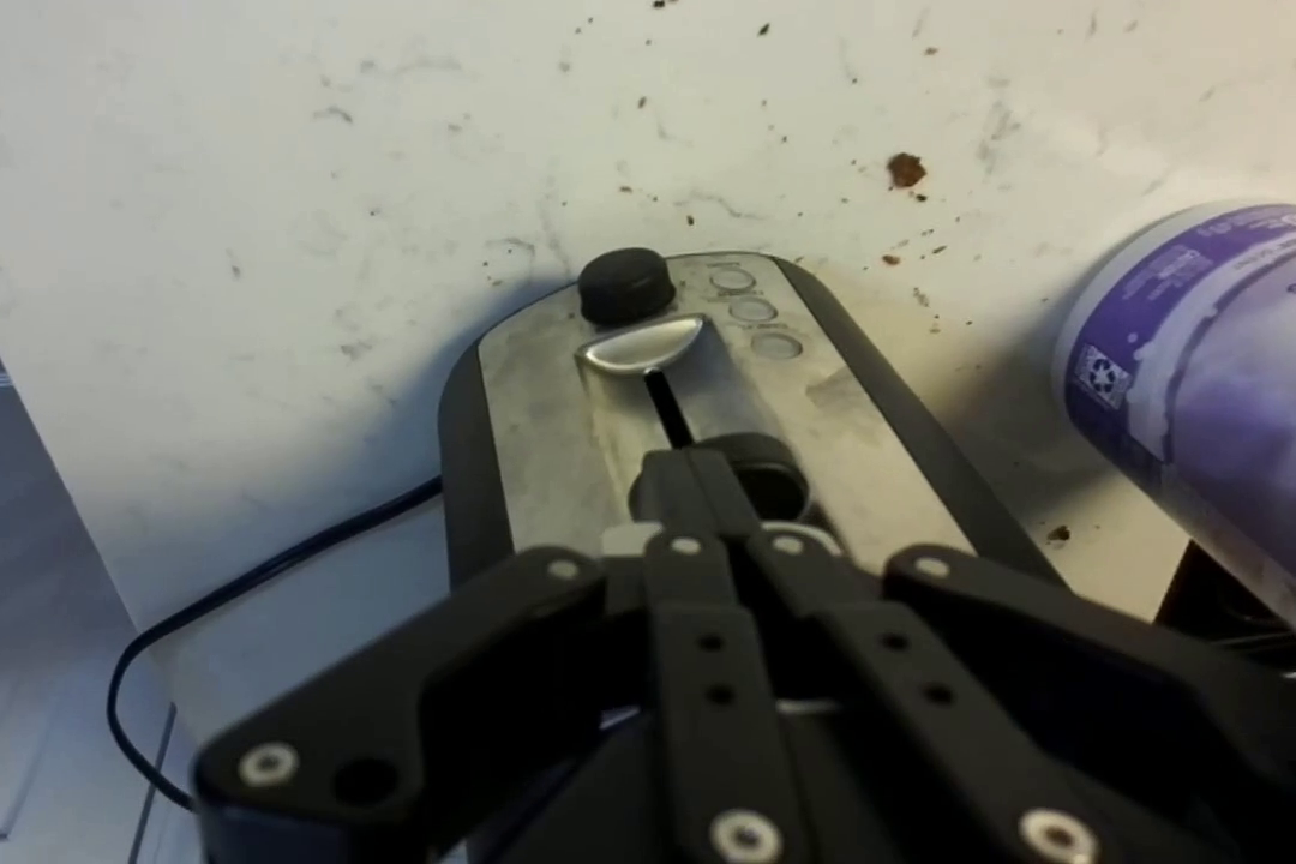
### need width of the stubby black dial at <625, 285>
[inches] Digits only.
1.1

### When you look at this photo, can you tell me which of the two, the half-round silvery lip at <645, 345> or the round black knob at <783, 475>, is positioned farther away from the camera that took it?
half-round silvery lip

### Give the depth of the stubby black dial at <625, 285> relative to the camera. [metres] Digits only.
0.259

